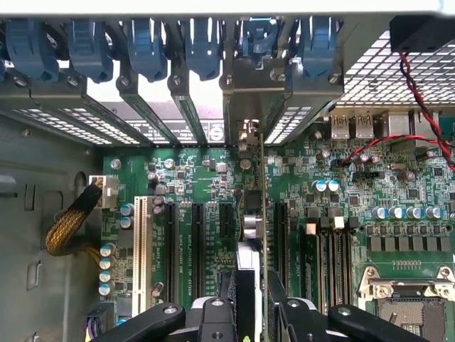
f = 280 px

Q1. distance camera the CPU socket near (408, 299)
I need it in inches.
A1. 8.1 inches

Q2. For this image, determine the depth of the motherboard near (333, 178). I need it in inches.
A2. 8.5 inches

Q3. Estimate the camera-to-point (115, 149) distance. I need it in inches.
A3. 8.6 inches

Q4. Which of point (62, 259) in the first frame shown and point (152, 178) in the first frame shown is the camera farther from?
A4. point (152, 178) in the first frame shown

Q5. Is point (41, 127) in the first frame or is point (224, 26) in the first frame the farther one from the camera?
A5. point (41, 127) in the first frame

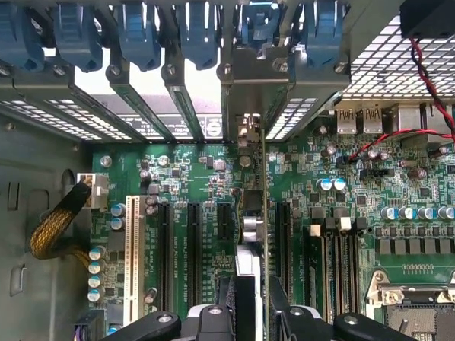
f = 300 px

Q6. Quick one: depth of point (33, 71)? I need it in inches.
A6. 4.2 inches

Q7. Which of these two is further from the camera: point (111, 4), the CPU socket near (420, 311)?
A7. the CPU socket near (420, 311)

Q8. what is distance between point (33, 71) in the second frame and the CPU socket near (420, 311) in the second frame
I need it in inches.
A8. 10.3 inches

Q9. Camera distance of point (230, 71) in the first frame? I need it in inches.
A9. 4.3 inches

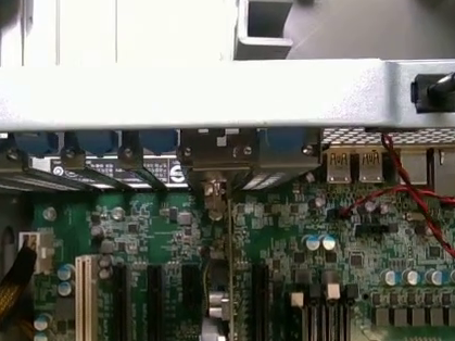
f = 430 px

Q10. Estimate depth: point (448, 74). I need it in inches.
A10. 4.5 inches

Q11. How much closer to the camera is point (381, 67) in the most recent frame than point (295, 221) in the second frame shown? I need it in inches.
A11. 4.0 inches

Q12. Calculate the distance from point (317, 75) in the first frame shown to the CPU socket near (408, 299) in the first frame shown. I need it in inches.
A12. 7.6 inches

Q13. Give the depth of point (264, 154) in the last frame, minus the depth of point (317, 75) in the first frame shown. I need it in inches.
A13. 1.8 inches

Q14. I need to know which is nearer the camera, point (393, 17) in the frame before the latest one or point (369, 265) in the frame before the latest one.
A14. point (393, 17) in the frame before the latest one

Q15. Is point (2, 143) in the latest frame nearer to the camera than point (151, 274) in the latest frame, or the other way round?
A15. point (2, 143) in the latest frame

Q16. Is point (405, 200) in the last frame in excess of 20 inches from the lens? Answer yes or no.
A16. no

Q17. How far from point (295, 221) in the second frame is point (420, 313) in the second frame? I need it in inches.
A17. 4.2 inches

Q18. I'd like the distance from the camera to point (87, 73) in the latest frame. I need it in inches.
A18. 4.2 inches

